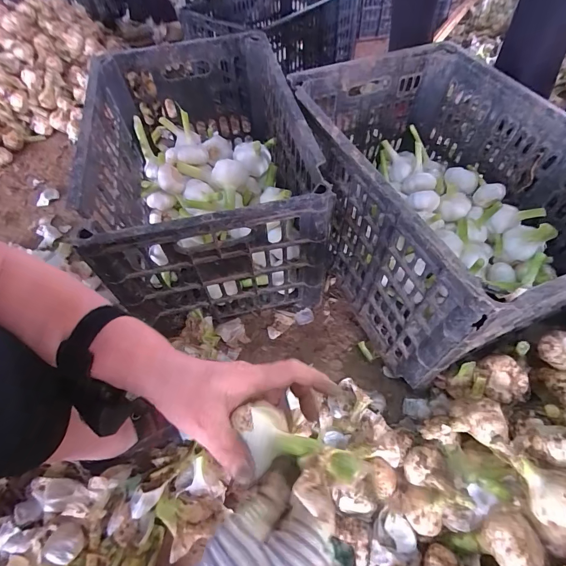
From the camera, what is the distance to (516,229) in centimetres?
55.9

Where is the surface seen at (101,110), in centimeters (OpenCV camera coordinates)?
(-29.1, -27.6, 54.4)

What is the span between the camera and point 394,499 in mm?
433

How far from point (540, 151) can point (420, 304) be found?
353mm

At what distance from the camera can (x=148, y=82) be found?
641mm

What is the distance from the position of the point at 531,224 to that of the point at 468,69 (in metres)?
0.298

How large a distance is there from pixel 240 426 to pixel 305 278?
0.337 m

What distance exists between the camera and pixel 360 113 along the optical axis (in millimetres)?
639

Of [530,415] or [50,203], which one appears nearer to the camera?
[530,415]

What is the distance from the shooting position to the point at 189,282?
50.0 centimetres

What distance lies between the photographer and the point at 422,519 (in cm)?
40.7

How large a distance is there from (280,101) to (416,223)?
325 mm

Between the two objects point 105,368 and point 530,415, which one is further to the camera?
point 530,415

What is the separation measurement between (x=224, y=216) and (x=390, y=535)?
44.1cm

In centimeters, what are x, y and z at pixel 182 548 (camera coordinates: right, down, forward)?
(-12.4, 32.7, 41.7)

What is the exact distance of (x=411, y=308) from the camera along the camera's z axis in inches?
18.12

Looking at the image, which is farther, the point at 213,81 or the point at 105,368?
the point at 213,81

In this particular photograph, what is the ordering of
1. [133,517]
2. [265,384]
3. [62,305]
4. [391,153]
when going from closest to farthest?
[265,384], [62,305], [133,517], [391,153]

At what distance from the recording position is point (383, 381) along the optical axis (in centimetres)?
55.9

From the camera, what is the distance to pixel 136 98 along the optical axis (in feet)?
2.199

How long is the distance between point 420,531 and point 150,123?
0.843m

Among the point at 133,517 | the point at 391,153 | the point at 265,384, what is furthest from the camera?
the point at 391,153

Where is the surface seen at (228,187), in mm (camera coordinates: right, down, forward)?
(-97, -172, 606)
